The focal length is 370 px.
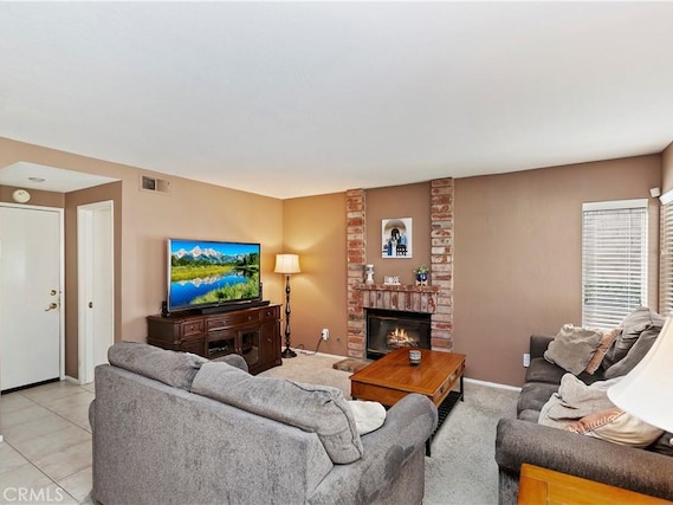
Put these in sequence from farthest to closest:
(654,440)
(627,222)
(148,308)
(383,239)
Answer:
(383,239), (148,308), (627,222), (654,440)

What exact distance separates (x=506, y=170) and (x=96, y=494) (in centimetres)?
437

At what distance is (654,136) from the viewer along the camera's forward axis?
9.34 feet

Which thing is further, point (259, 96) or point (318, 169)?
point (318, 169)

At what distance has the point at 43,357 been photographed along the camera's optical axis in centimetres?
438

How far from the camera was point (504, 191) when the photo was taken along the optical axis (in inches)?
161

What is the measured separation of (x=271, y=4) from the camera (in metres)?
1.43

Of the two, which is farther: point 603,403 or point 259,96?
point 259,96

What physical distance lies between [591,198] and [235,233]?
13.8 feet

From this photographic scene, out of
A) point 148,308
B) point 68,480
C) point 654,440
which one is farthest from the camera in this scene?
point 148,308

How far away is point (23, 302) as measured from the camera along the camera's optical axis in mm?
4227

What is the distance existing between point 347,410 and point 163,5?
1.70 m

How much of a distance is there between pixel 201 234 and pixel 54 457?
2.55 metres

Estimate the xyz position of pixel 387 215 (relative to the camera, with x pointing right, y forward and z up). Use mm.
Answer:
(686, 4941, 489)

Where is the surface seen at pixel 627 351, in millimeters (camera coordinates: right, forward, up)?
(2103, 2599, -718)

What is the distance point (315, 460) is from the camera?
1295 mm

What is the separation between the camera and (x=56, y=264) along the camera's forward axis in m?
4.49

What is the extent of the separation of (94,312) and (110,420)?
298 centimetres

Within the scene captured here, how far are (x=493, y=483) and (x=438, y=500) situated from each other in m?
0.43

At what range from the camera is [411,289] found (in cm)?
460

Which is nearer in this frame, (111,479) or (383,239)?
(111,479)

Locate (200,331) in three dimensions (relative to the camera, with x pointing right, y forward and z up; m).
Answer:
(-1.42, 3.96, -0.83)

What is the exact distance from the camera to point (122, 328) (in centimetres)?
387
